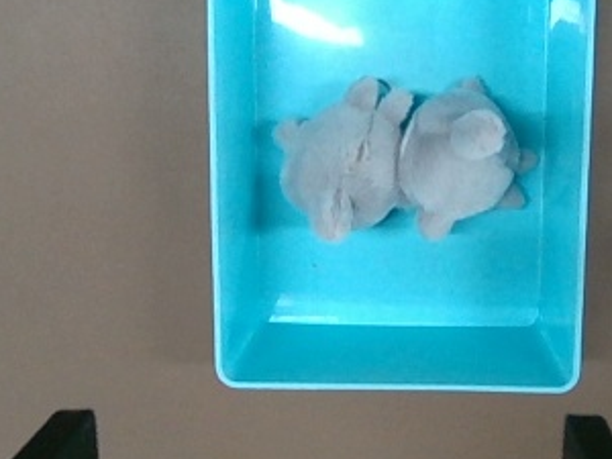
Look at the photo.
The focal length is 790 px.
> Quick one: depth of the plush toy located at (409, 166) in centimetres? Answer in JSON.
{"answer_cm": 53.4}
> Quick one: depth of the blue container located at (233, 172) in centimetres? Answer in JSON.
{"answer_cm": 55.5}
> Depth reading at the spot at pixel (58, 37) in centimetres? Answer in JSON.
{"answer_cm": 60.8}
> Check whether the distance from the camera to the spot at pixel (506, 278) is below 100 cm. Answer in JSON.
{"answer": true}
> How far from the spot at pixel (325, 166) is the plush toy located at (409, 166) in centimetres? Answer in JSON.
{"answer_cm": 5.7}
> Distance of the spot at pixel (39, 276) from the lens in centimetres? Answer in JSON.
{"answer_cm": 65.0}
